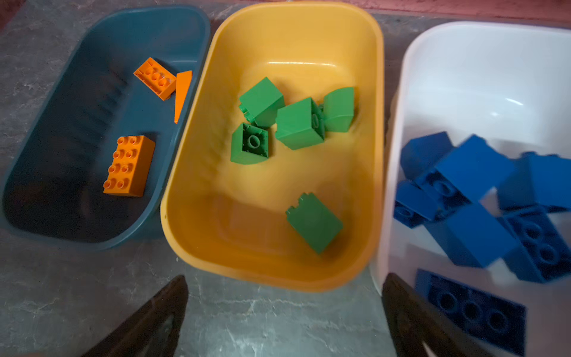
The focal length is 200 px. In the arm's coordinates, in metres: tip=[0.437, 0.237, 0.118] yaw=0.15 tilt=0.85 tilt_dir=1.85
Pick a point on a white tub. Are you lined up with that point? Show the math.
White tub: pixel (486, 76)
Spot straight below the gripper: (288, 279)
Offset right in the image: about 0.197 m
Offset up in the image: about 0.166 m
Image right, in the arm's axes = (cos(yaw), sin(yaw)) = (cos(0.15), sin(0.15)) = (0.989, 0.149)
Image up, in the arm's axes = (-sin(yaw), cos(yaw)) = (-0.149, 0.989)
Move = offset right * image right + offset up * image up = 0.197 * (0.989, 0.149) + 0.166 * (-0.149, 0.989) = (0.170, 0.194) m
New position = tip + move = (0.437, 0.237) + (0.170, 0.194) = (0.607, 0.431) m
Distance to move = sqrt(0.170^2 + 0.194^2) = 0.258 m
Lined up (within 0.02 m)? 0.258 >= 0.02, so no
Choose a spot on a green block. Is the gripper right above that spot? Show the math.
Green block: pixel (316, 223)
Spot straight below the gripper: (288, 279)
Offset right in the image: about 0.021 m
Offset up in the image: about 0.036 m
Image right, in the arm's axes = (cos(yaw), sin(yaw)) = (cos(0.15), sin(0.15)) = (0.989, 0.149)
Image up, in the arm's axes = (-sin(yaw), cos(yaw)) = (-0.149, 0.989)
Move = offset right * image right + offset up * image up = 0.021 * (0.989, 0.149) + 0.036 * (-0.149, 0.989) = (0.015, 0.039) m
New position = tip + move = (0.437, 0.237) + (0.015, 0.039) = (0.452, 0.276) m
Distance to move = sqrt(0.015^2 + 0.039^2) = 0.042 m
Lined up (within 0.02 m)? 0.042 >= 0.02, so no
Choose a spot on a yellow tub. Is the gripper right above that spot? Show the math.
Yellow tub: pixel (308, 45)
Spot straight below the gripper: (288, 279)
Offset right in the image: about 0.026 m
Offset up in the image: about 0.230 m
Image right, in the arm's axes = (cos(yaw), sin(yaw)) = (cos(0.15), sin(0.15)) = (0.989, 0.149)
Image up, in the arm's axes = (-sin(yaw), cos(yaw)) = (-0.149, 0.989)
Move = offset right * image right + offset up * image up = 0.026 * (0.989, 0.149) + 0.230 * (-0.149, 0.989) = (-0.009, 0.231) m
New position = tip + move = (0.437, 0.237) + (-0.009, 0.231) = (0.428, 0.468) m
Distance to move = sqrt((-0.009)^2 + 0.231^2) = 0.231 m
Lined up (within 0.02 m)? 0.231 >= 0.02, so no
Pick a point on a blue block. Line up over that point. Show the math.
Blue block: pixel (490, 317)
Spot straight below the gripper: (288, 279)
Offset right in the image: about 0.142 m
Offset up in the image: about -0.028 m
Image right, in the arm's axes = (cos(yaw), sin(yaw)) = (cos(0.15), sin(0.15)) = (0.989, 0.149)
Image up, in the arm's axes = (-sin(yaw), cos(yaw)) = (-0.149, 0.989)
Move = offset right * image right + offset up * image up = 0.142 * (0.989, 0.149) + (-0.028) * (-0.149, 0.989) = (0.145, -0.007) m
New position = tip + move = (0.437, 0.237) + (0.145, -0.007) = (0.582, 0.230) m
Distance to move = sqrt(0.145^2 + (-0.007)^2) = 0.145 m
Lined up to begin with (within 0.02 m)? 0.145 >= 0.02, so no
